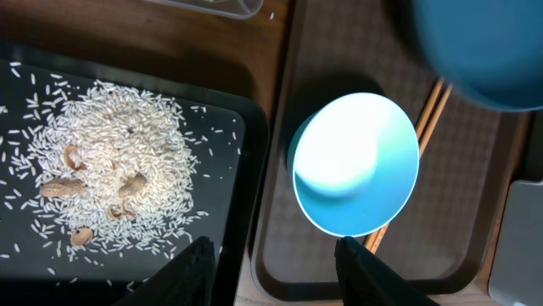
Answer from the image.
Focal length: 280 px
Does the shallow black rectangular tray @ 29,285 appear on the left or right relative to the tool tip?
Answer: left
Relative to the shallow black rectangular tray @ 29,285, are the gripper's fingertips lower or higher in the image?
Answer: higher
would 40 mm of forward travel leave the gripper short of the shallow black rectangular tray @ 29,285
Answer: yes
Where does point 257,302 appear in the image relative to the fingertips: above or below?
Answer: below
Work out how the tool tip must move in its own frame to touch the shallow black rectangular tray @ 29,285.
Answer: left by 18.3 cm; down by 10.7 cm; forward by 6.9 cm
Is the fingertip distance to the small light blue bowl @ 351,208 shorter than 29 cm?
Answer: yes
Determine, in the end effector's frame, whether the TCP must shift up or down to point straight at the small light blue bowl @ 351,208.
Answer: down
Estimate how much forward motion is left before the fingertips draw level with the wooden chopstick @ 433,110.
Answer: 21.6 cm
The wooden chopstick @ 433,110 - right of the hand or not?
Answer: yes
